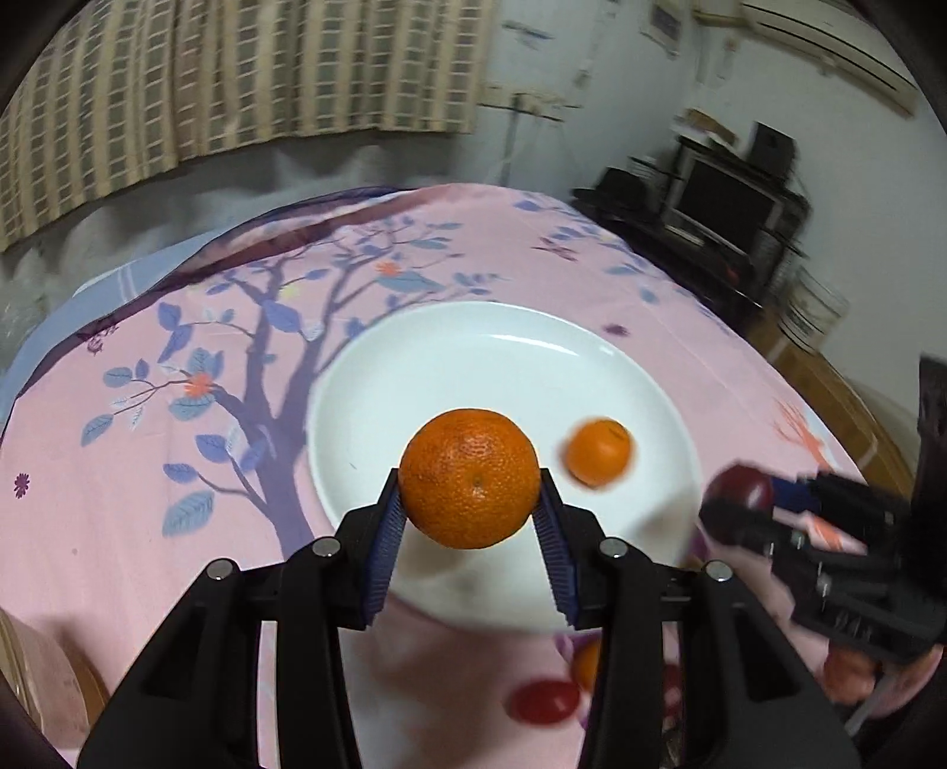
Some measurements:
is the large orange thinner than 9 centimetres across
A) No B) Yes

B)

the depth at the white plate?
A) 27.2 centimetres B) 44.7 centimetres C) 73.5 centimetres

A)

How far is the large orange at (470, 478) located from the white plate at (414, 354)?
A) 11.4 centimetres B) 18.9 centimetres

B)

